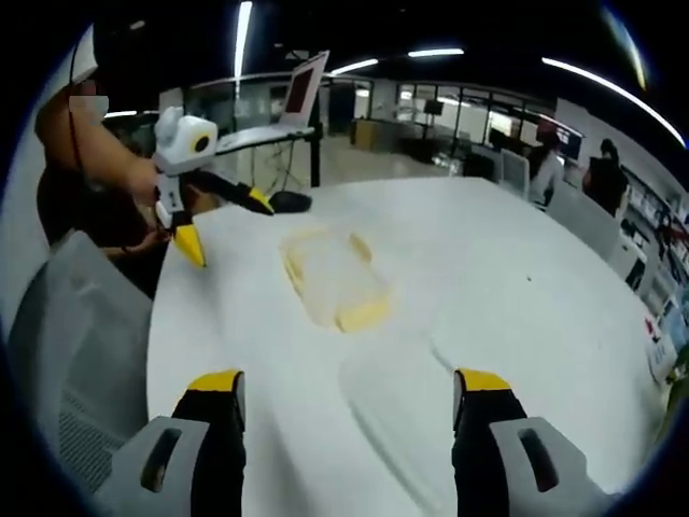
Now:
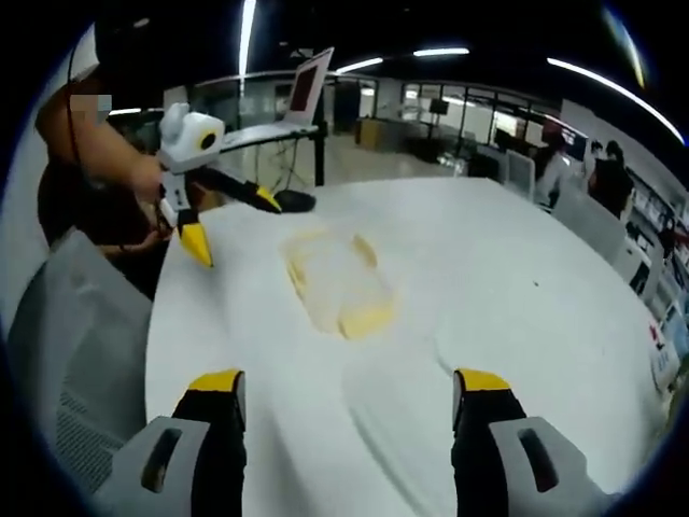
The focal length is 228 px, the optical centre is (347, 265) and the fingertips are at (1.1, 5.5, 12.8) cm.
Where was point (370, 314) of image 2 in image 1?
[366, 309]
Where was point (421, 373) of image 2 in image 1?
[417, 366]
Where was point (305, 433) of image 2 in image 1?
[305, 426]
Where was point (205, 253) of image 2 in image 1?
[198, 254]
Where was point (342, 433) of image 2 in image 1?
[342, 430]
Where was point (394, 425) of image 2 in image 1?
[392, 418]
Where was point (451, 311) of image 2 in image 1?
[446, 307]
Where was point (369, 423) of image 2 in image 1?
[369, 416]
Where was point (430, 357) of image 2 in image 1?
[425, 349]
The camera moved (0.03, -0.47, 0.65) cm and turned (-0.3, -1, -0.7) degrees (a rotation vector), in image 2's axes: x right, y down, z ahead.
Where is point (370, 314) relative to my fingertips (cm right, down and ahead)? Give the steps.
Same point in image 1: (366, 309)
Lens distortion: small
Without the rotation = (366, 309) rotated by (0.3, 1, 0.7) degrees = (369, 308)
Disparity in y = 308 - 314 = -6 px, too small to triangulate
Depth ≈ 25.5 cm
Right of the camera = (x - centre x) × depth / focal length = (370 - 347) × 25.5 / 228 = 2.6 cm
Down from the camera = (y - centre y) × depth / focal length = (314 - 265) × 25.5 / 228 = 5.5 cm
Offset = (right, down, depth) - fingertips = (2.6, 5.5, 25.5) - (1.1, 5.5, 12.8) = (1.5, 0.0, 12.7) cm
Is that point where the fingertips would close? no
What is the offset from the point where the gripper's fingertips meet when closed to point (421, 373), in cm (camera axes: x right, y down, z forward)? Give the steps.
Same point in image 1: (417, 366)
Lens distortion: too large to triangulate
Depth ≈ 20.2 cm
Right of the camera ≈ 7.4 cm
Down from the camera ≈ 10.8 cm
Offset = (right, down, depth) - fingertips = (7.4, 10.8, 20.2) - (1.1, 5.5, 12.8) = (6.3, 5.3, 7.4) cm
Is that point where the fingertips would close? no
